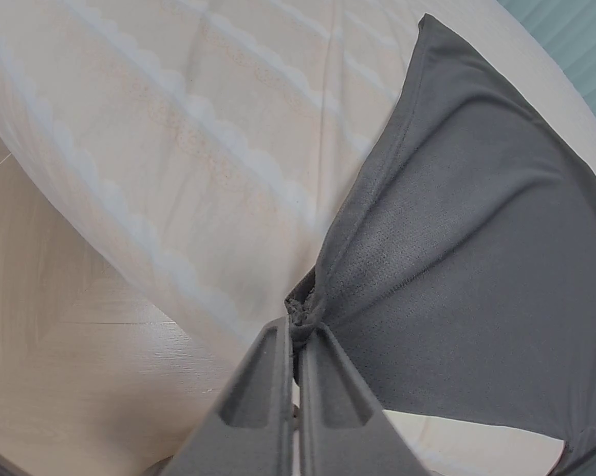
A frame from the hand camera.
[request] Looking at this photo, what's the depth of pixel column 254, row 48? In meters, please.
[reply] 0.173 m
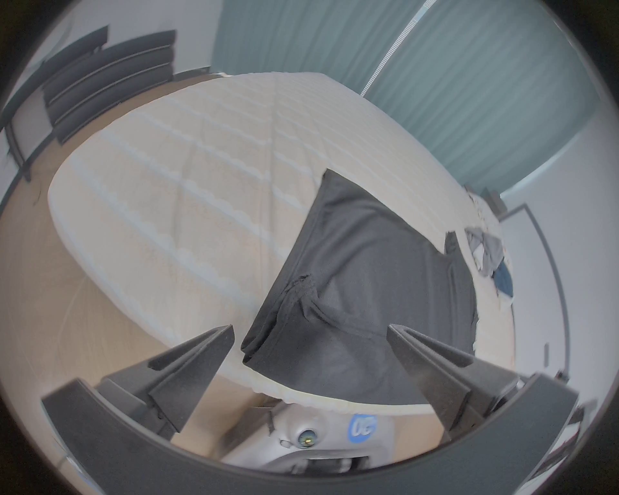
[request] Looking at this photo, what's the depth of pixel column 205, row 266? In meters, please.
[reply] 0.158 m
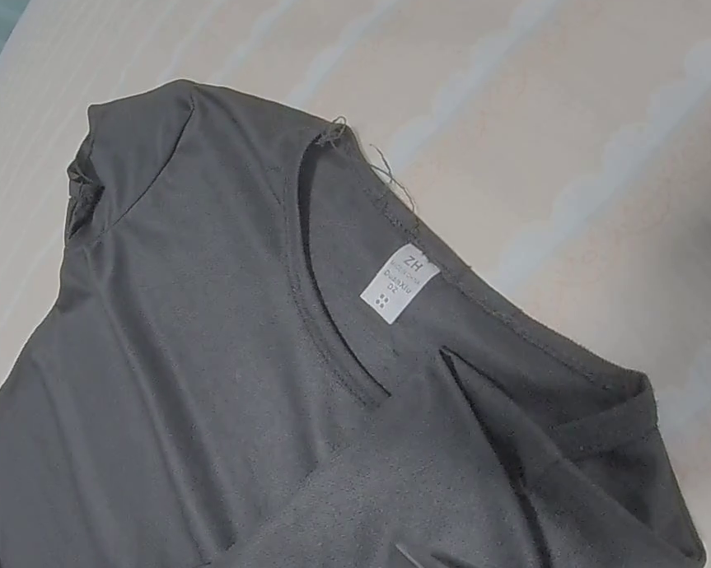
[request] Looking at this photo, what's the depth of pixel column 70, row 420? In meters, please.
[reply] 0.282 m
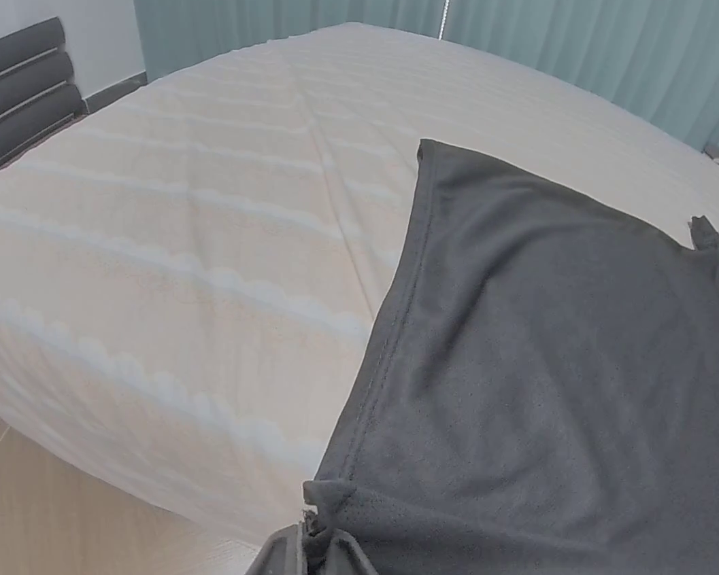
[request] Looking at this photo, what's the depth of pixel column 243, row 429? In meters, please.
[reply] 0.157 m
